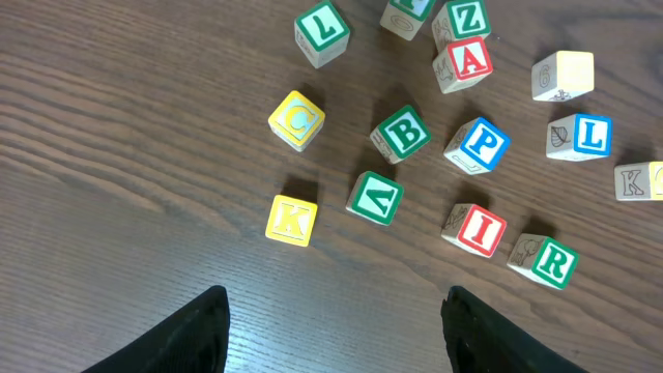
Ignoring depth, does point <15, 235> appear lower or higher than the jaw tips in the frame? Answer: Higher
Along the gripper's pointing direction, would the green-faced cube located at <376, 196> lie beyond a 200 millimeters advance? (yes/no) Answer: No
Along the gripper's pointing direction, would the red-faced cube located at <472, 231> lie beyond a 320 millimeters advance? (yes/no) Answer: No
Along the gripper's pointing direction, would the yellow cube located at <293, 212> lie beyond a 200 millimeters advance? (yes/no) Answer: No
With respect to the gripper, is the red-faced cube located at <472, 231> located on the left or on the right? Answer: right
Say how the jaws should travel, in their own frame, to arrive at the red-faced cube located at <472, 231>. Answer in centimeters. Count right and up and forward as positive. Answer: +10.0, -6.3, +13.2
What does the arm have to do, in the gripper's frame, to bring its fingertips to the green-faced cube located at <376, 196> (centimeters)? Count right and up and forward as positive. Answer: +3.0, -3.8, +13.9
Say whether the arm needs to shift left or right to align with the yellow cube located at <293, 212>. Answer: left
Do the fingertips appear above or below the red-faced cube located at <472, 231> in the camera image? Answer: Below
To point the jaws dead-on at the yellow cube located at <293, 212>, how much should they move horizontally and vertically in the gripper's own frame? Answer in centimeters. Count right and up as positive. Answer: -2.7, -4.5
